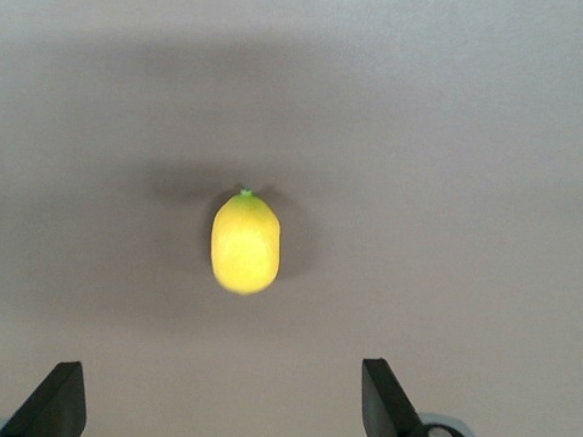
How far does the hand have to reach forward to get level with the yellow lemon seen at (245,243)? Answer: 22.3 cm
